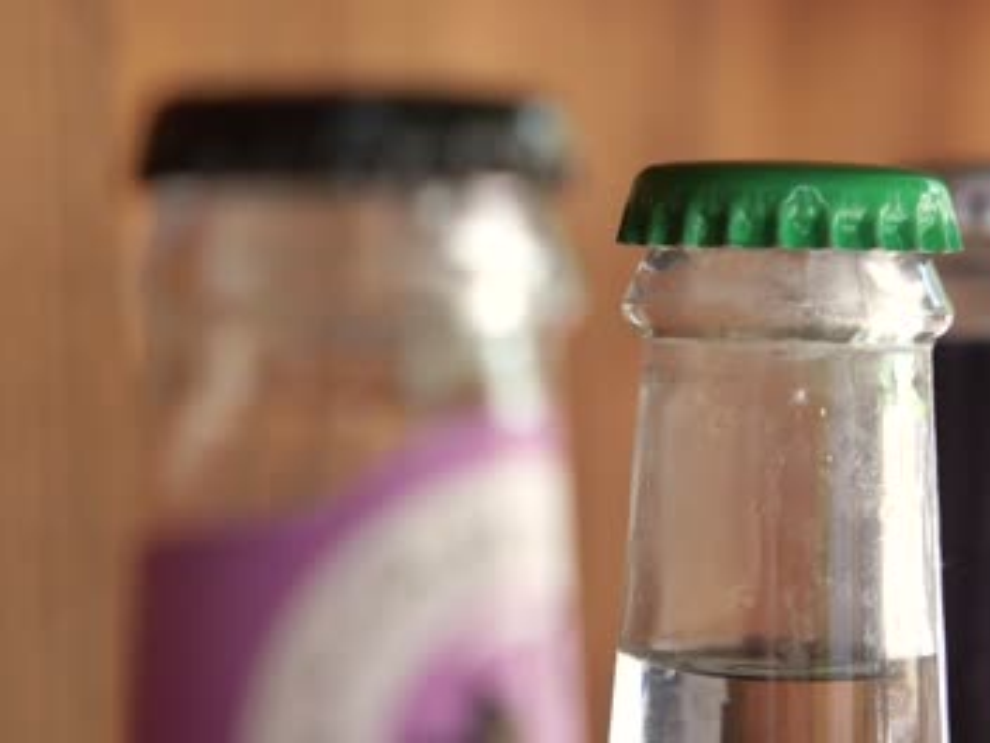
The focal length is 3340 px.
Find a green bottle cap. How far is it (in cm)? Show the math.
Location: (791, 206)
Edges: (628, 204), (954, 212)
Span in the image = sqrt((954 - 628)**2 + (212 - 204)**2) = 326 px
Physical span ~ 3.3 cm
Depth = focal length * physical span / span in the image = 3340 * 3.3 / 326 = 33.8 cm
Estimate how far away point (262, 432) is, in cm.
48.1
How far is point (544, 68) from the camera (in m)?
0.623
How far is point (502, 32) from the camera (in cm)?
61.1
